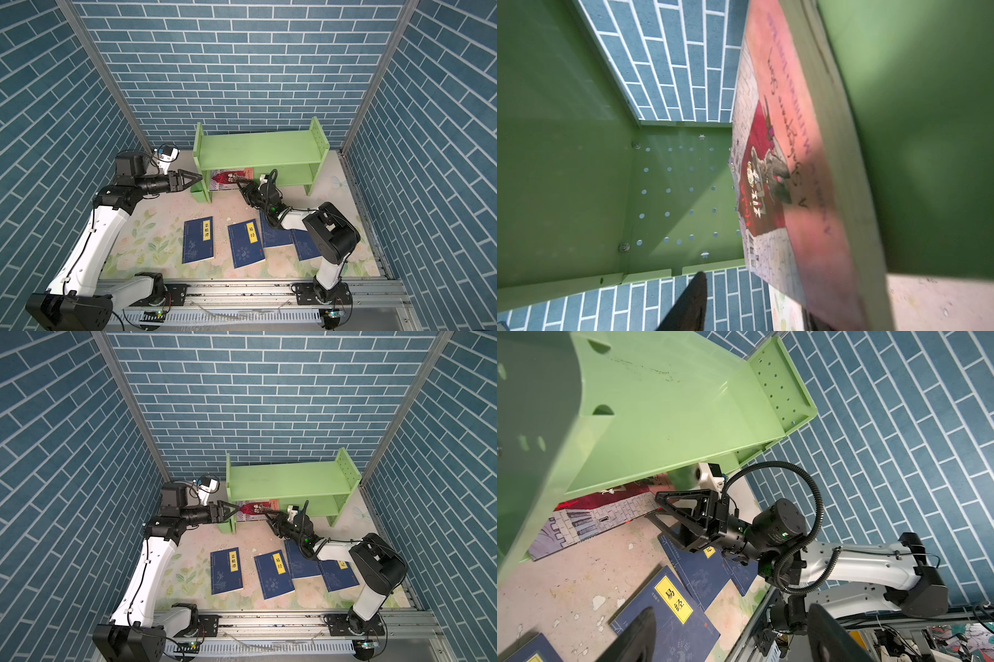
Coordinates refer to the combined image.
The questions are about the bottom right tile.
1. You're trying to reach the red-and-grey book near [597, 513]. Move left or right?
The lateral correction needed for the red-and-grey book near [597, 513] is to the left.
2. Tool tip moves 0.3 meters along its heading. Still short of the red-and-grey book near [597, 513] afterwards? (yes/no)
no
